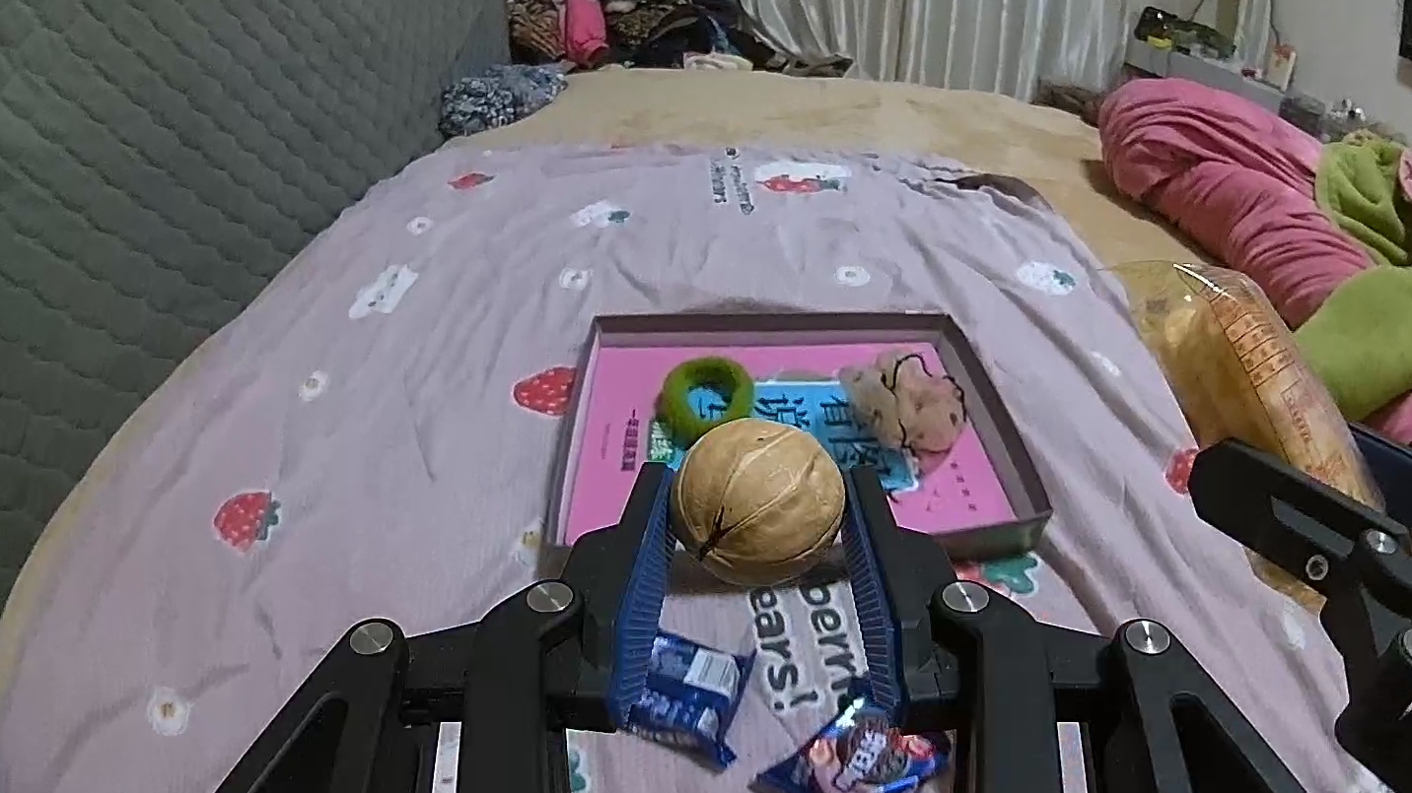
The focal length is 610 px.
Query: Relative to the walnut, does the pouch belong to the foreground or the background of the shot?
Result: The background.
Query: First claim: the pouch is nearer the camera than the walnut. Second claim: the walnut is nearer the camera than the pouch. Which is true, the second claim or the first claim?
Result: The second claim.
